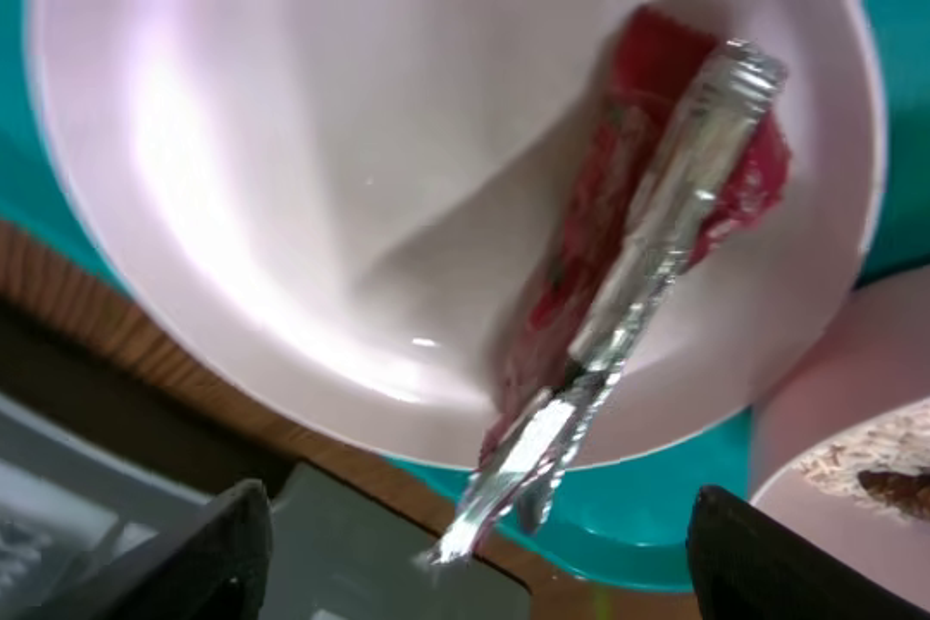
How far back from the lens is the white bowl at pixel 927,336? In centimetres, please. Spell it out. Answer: twelve centimetres
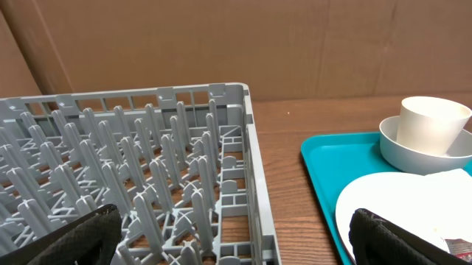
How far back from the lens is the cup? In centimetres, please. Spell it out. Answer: thirty-one centimetres
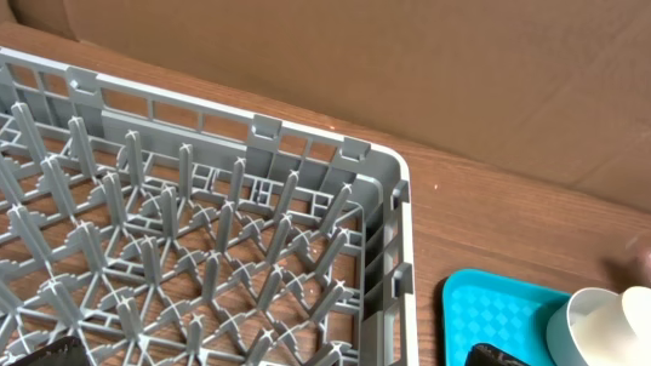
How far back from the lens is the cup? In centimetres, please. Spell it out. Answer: thirty-seven centimetres
